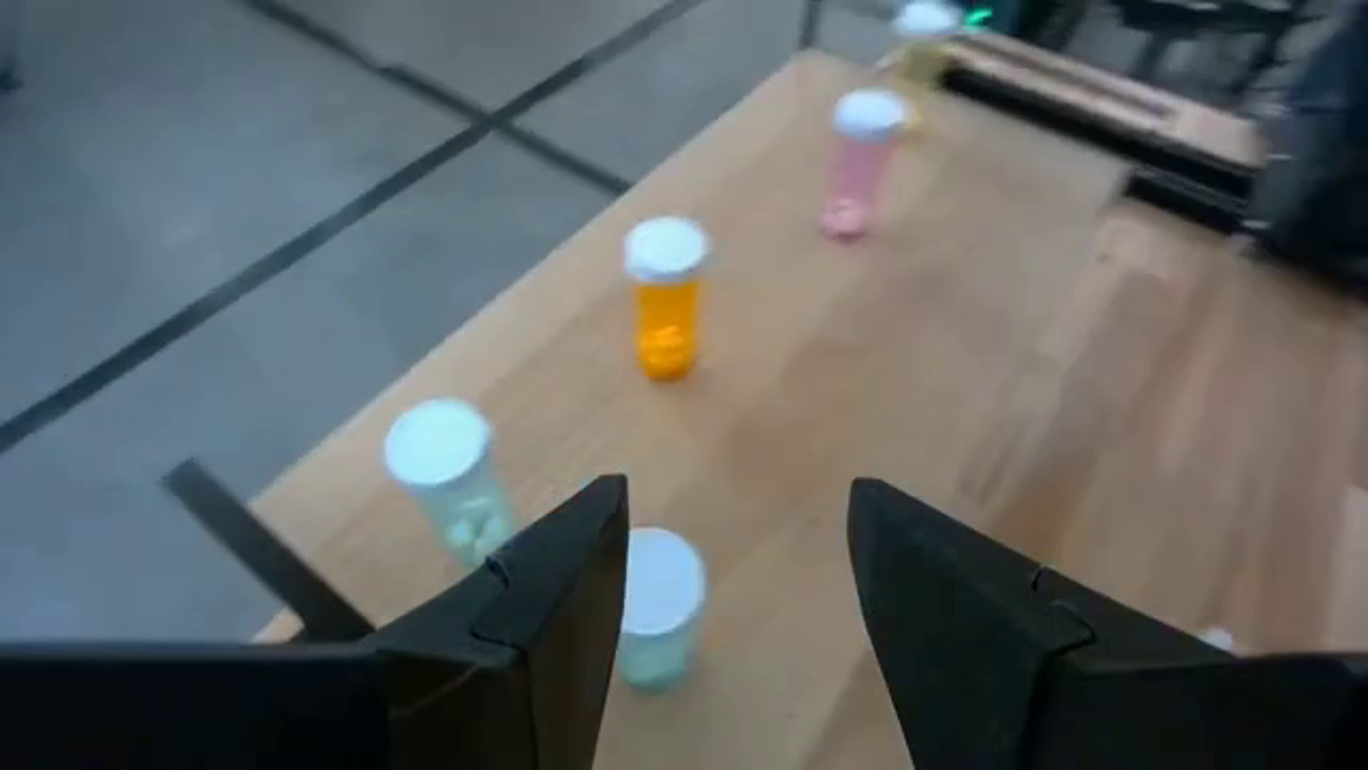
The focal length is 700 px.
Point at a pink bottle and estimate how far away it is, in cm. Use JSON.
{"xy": [871, 110], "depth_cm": 27.9}
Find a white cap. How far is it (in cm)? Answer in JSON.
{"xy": [667, 242], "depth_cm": 23.0}
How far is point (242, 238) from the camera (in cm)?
172.5
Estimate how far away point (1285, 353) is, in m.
0.483
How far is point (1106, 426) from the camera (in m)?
0.443
